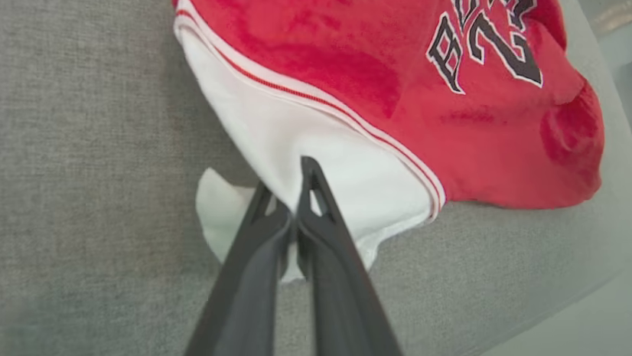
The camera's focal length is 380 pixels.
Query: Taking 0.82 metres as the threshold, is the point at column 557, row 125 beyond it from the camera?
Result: No
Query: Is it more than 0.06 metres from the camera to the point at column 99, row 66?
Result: Yes
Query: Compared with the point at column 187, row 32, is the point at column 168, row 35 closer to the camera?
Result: No
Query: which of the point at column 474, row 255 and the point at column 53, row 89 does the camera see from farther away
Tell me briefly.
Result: The point at column 474, row 255, I'd say.
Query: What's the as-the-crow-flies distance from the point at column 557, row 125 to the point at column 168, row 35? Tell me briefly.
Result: About 0.341 metres apart.
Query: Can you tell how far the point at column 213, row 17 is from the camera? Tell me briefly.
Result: Depth: 0.146 metres.
